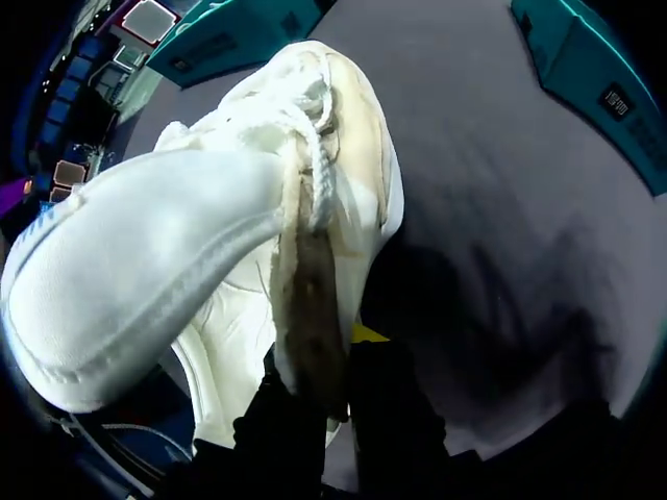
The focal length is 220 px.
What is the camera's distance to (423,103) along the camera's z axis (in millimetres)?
184

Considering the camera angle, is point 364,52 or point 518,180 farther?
point 364,52

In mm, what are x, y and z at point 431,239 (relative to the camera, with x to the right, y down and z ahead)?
(79, 0, 175)

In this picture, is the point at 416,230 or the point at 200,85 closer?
the point at 416,230

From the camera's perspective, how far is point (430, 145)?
180 mm

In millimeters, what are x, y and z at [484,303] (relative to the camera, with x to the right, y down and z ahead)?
(127, 56, 155)

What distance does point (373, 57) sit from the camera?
205 millimetres

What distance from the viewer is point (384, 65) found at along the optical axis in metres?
0.200

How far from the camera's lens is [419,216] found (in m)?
0.180

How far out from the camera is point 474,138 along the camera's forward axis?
0.167m

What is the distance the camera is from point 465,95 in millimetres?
170

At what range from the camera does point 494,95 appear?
15.9 centimetres

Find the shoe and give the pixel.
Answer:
[208,240]

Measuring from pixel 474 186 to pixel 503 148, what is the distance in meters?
0.059

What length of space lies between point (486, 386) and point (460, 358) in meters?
0.051

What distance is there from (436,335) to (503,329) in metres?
0.068

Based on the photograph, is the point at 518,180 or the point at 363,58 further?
the point at 363,58

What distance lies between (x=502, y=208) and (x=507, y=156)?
5.5 centimetres
